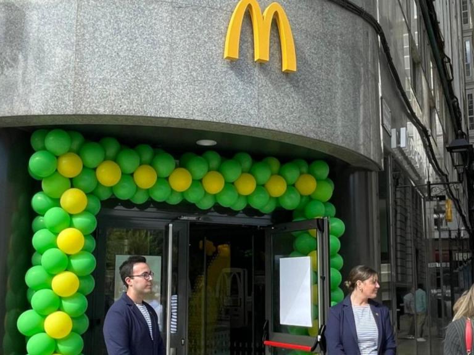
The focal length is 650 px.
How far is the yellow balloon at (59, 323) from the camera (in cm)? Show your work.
Edge pixels: (43, 325), (72, 325)
Real size: about 26.6 cm
Apparent size = 72 - 43 = 29 px
Depth = focal length * real size / apparent size = 650 * 26.6 / 29 = 596.2 cm
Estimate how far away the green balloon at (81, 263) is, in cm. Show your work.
Edge pixels: (69, 263), (96, 263)
Real size: about 25.4 cm
Apparent size = 96 - 69 = 27 px
Depth = focal length * real size / apparent size = 650 * 25.4 / 27 = 611.5 cm
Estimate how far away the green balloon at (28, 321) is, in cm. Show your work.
Edge pixels: (16, 322), (43, 322)
Real size: about 25.4 cm
Apparent size = 43 - 16 = 27 px
Depth = focal length * real size / apparent size = 650 * 25.4 / 27 = 611.5 cm
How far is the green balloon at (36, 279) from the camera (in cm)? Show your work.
Edge pixels: (24, 277), (52, 277)
Real size: about 25.8 cm
Apparent size = 52 - 24 = 28 px
Depth = focal length * real size / apparent size = 650 * 25.8 / 28 = 598.9 cm
